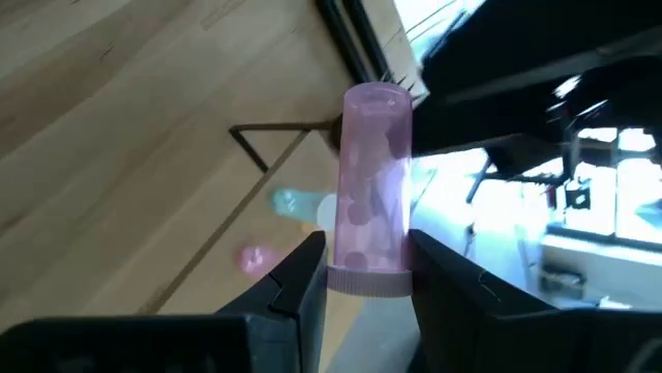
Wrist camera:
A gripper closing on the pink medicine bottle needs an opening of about 0.025 m.
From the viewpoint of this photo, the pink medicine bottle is 0.116 m away.
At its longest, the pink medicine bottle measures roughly 0.076 m.
